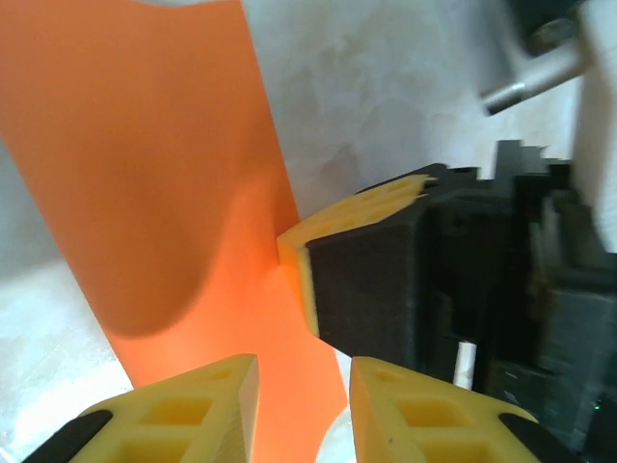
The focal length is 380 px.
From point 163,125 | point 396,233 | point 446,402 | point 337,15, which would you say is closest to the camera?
point 446,402

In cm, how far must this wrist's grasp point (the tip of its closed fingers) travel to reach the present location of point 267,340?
7.4

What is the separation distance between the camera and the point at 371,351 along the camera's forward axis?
0.368 feet

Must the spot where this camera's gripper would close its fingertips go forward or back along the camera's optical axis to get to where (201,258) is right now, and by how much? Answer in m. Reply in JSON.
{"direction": "forward", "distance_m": 0.049}

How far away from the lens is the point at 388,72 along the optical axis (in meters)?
0.17

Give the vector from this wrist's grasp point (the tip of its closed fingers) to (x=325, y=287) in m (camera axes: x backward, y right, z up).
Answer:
(-0.021, 0.006, 0.018)

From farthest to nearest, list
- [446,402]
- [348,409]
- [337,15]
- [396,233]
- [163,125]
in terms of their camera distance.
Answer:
1. [348,409]
2. [337,15]
3. [163,125]
4. [396,233]
5. [446,402]

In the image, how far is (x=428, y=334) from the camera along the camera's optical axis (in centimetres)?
10.9

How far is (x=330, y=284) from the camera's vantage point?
0.373 feet

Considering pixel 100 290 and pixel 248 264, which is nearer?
pixel 100 290

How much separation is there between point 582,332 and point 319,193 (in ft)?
0.36

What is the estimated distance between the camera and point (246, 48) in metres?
0.14

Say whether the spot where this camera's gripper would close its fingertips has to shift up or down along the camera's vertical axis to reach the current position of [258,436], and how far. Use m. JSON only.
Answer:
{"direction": "down", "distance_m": 0.059}

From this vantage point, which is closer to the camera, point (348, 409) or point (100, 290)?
point (100, 290)

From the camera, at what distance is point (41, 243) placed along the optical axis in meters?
0.12

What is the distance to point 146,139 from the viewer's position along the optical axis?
12.4 centimetres

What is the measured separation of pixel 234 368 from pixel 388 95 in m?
0.14

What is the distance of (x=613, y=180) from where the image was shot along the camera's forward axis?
2.98 inches

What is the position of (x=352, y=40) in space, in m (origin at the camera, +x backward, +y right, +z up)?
(-0.156, 0.021, 0.080)

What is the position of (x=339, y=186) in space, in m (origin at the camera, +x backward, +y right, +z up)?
(-0.169, 0.017, 0.021)

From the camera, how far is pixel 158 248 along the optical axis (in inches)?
5.26

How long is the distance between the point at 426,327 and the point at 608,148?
0.198 feet

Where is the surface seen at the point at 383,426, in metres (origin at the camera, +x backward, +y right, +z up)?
(-0.061, 0.013, -0.031)

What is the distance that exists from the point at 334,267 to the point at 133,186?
7.1cm

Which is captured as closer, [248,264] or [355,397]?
[355,397]

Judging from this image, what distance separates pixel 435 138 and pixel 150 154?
0.453 ft

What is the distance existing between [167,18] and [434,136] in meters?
0.13
